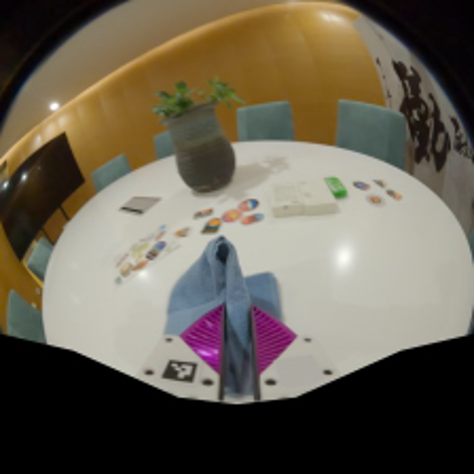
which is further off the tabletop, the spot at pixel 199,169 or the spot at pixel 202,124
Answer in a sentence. It's the spot at pixel 202,124.
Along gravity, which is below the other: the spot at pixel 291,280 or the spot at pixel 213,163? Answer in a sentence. It's the spot at pixel 291,280.
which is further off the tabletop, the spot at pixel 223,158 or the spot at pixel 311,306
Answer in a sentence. The spot at pixel 223,158 is higher.
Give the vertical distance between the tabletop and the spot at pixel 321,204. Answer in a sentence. It's 2.4 cm up.
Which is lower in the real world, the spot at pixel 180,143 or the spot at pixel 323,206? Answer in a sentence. The spot at pixel 323,206 is lower.
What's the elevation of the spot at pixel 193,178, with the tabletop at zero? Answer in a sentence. It's 7.4 cm up.
